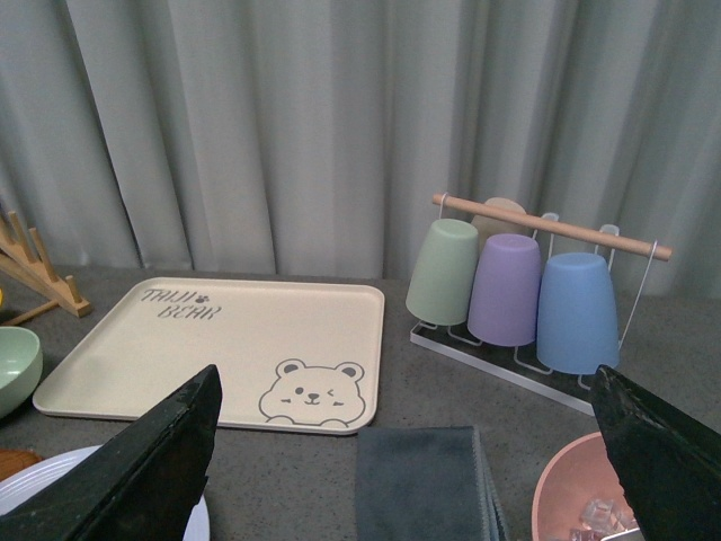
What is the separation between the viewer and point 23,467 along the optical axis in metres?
0.402

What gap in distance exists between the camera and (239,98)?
1.919 ft

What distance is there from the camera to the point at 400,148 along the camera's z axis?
0.646 m

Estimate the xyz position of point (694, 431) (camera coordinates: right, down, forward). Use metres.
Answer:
(0.058, 0.027, 0.077)

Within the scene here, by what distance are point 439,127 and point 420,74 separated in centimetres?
7.2

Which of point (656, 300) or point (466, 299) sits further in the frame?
point (656, 300)

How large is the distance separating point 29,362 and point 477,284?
0.492 metres

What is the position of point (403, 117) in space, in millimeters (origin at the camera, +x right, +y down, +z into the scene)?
(59, -220, 622)

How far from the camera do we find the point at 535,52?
55.5 cm

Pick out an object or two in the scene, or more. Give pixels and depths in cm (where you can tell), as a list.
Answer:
- cup rack (552, 227): 47.7 cm
- pink bowl (586, 495)

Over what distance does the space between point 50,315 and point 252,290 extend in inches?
11.39

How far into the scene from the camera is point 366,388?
1.656 feet

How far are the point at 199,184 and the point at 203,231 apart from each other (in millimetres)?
90

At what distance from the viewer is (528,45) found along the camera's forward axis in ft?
1.827

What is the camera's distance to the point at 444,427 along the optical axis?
0.447 metres

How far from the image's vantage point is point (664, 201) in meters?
0.631

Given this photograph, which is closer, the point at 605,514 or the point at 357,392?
the point at 605,514

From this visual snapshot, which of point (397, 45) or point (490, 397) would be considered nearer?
point (490, 397)
